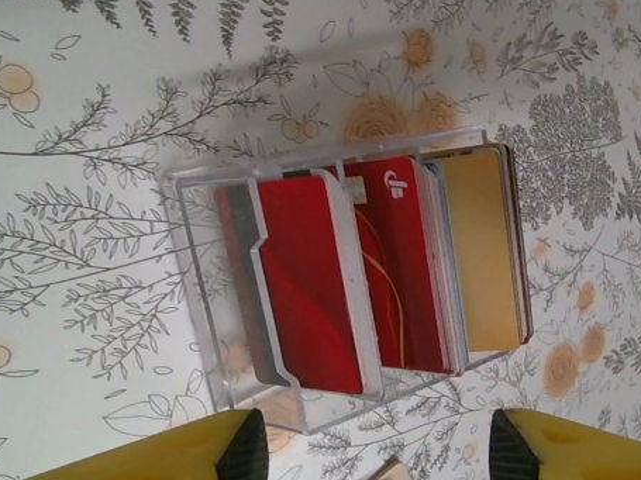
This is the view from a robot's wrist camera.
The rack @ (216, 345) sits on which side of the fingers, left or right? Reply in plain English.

Left!

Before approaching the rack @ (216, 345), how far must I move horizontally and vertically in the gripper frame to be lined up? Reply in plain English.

It's 0.067 m to the left and 0.072 m down in the gripper's frame.

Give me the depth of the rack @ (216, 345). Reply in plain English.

I'd say 0.232 m.

